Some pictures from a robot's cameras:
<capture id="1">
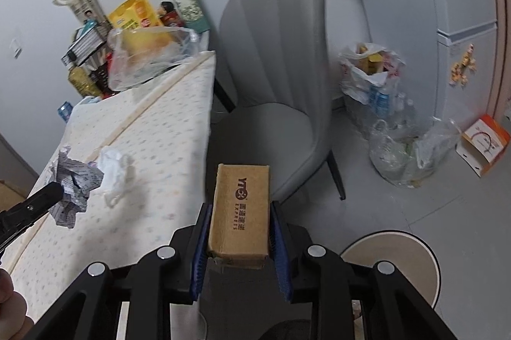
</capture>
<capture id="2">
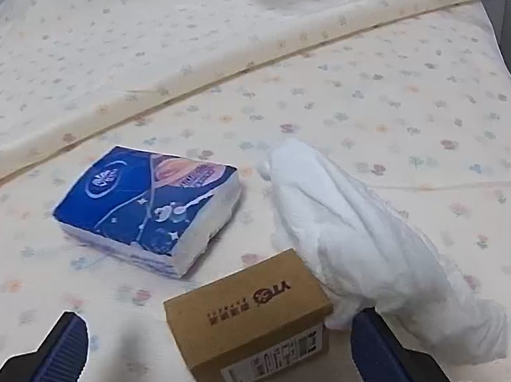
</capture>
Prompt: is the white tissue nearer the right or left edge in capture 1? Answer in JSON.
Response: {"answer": "left"}

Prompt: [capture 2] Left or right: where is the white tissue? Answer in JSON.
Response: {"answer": "right"}

